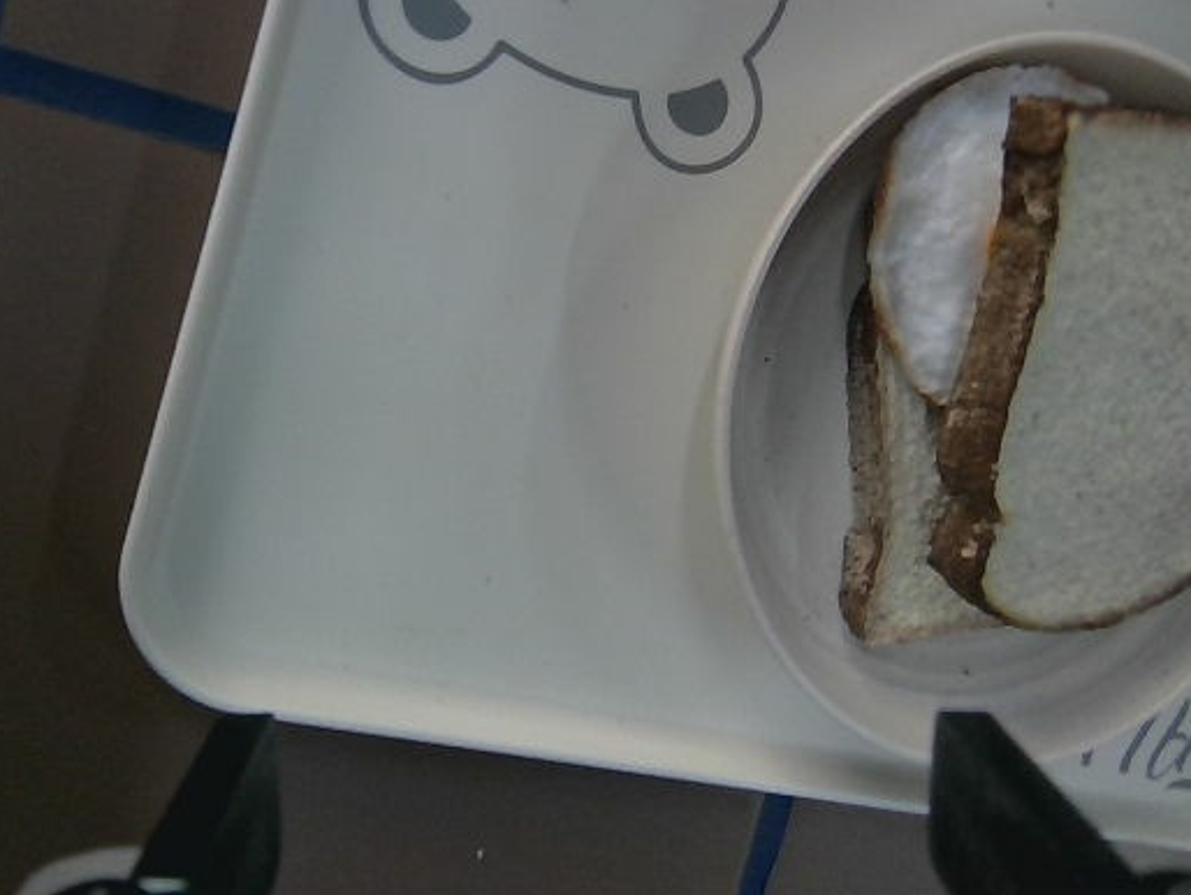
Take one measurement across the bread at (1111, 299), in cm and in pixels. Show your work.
True span ≈ 13.2 cm
Edges: (1068, 627), (1136, 112)
Span in the image = √((1136 − 1068)² + (627 − 112)²) = 519 px
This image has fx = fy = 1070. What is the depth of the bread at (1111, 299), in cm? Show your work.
Depth = focal length × true span / span in the image = 1070 × 13.2 / 519 = 27.2 cm
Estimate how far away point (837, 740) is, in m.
0.31
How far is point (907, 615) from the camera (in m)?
0.29
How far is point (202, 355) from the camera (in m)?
0.24
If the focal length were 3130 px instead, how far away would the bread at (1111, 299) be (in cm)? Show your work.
Depth = focal length × true span / span in the image = 3130 × 13.2 / 519 = 79.6 cm
